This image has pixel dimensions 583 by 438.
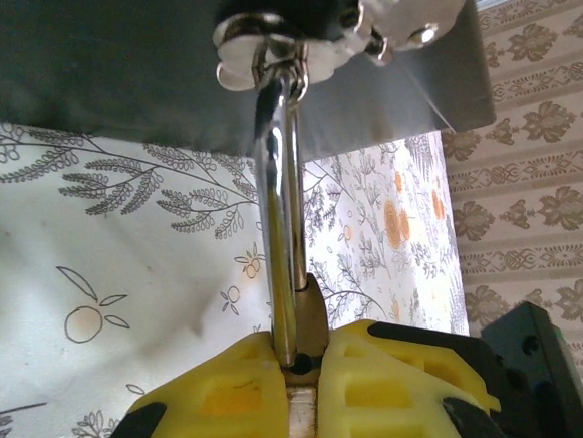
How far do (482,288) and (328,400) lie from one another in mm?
643

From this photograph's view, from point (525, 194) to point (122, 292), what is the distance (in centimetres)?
66.5

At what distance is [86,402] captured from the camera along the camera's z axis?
84 mm

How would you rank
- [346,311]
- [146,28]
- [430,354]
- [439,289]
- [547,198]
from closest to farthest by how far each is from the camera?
[146,28], [430,354], [346,311], [439,289], [547,198]

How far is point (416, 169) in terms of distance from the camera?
1.393ft

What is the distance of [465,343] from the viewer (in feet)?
0.384

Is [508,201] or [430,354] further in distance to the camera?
[508,201]

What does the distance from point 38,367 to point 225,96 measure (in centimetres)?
6.9

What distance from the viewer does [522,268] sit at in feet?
1.973

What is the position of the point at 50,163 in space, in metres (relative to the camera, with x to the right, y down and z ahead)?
(-0.052, -0.012, 0.085)

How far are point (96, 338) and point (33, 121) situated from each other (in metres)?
0.049

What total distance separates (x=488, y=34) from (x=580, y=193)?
315 mm

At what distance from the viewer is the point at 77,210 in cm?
8.9

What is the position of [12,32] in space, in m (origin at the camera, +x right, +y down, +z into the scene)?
(-0.041, -0.027, 0.056)

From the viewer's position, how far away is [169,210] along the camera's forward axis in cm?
11.2

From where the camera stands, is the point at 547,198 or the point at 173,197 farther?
the point at 547,198

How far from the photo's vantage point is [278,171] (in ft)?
0.209

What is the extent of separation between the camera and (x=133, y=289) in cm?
9.9

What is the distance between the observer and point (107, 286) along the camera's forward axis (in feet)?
0.304

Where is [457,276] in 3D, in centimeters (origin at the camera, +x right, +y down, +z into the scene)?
(23.9, 8.3, 56.1)

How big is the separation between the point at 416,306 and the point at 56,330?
307 mm

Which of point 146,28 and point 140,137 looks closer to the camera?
point 146,28

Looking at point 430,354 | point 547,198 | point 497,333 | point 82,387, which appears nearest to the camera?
point 82,387
